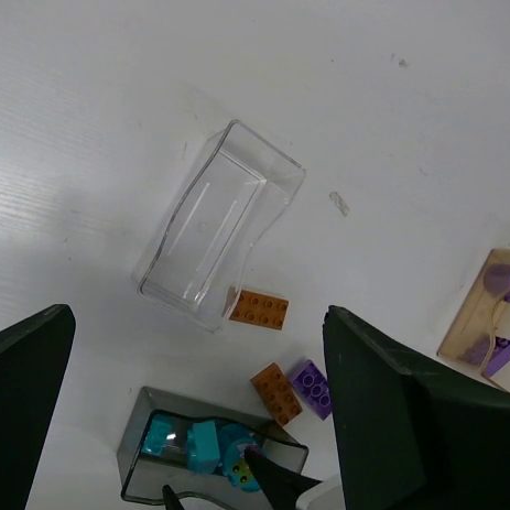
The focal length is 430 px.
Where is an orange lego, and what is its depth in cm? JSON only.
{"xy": [272, 384], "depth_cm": 44.4}
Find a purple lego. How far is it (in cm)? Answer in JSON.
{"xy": [308, 380], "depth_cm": 44.6}
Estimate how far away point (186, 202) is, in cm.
40.3
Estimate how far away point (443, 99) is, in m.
0.483
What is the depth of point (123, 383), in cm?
40.4
